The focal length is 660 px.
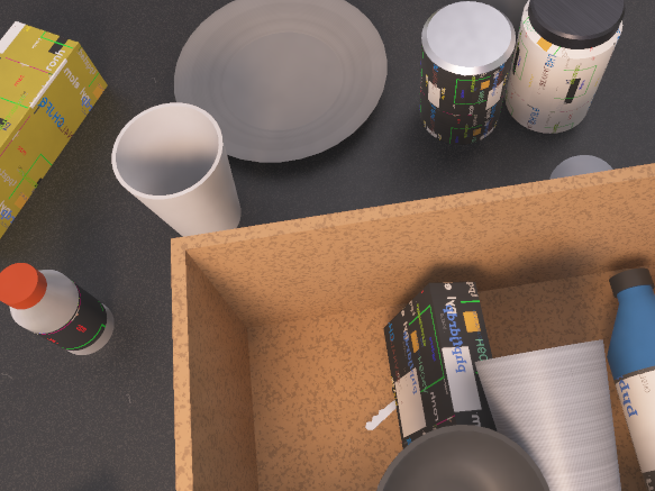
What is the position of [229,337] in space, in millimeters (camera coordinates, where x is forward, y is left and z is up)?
(481, 70, -66)

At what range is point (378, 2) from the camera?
676 mm

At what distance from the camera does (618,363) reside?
0.46 m

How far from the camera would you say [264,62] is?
65.6 centimetres

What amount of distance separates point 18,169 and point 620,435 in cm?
54.6

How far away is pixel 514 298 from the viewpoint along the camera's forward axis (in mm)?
535

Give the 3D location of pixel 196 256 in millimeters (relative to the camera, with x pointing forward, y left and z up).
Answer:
(409, 80, -7)

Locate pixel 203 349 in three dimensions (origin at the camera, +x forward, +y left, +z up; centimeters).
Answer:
(40.6, 7.4, -6.3)

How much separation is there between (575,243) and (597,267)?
7.1 centimetres

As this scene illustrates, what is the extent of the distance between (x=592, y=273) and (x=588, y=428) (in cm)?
20.7

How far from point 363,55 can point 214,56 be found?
0.15 m

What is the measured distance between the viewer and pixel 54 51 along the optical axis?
23.96 inches

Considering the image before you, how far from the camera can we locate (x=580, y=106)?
0.56 meters

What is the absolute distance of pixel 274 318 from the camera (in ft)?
1.76

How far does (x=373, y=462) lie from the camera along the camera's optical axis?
19.62 inches

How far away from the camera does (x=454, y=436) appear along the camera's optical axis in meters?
0.36
